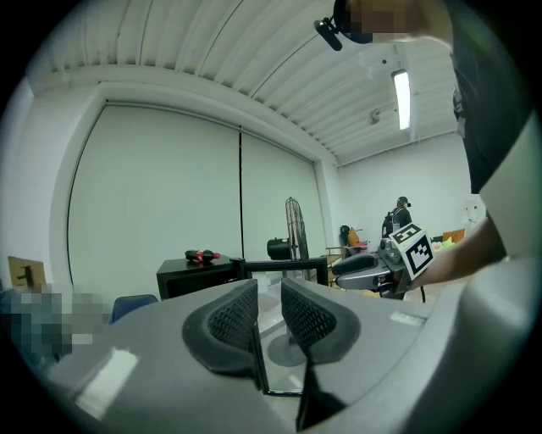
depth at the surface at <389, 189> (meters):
2.204
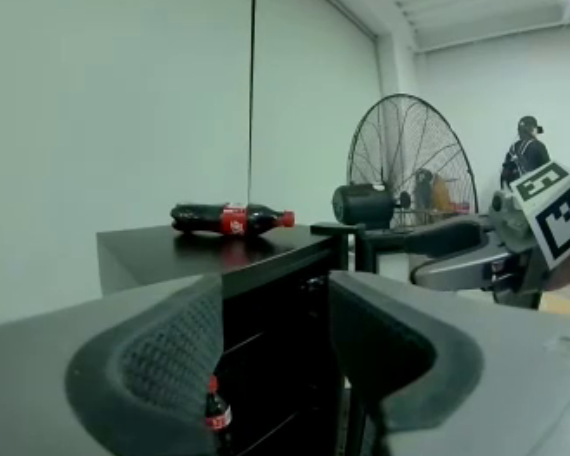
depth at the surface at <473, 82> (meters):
2.399
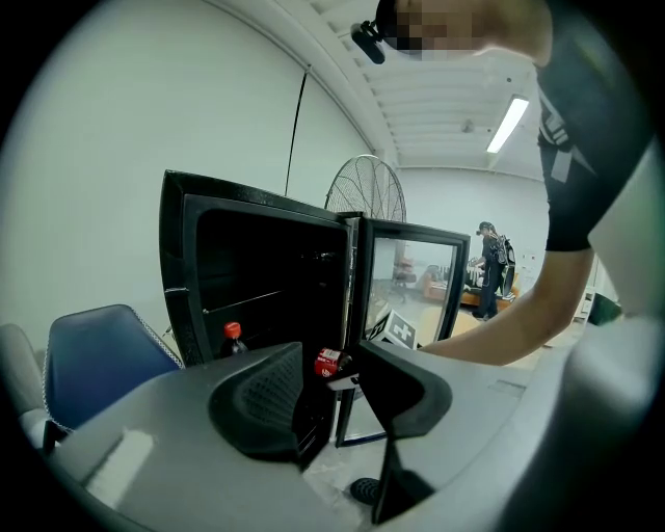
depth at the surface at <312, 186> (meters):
1.232
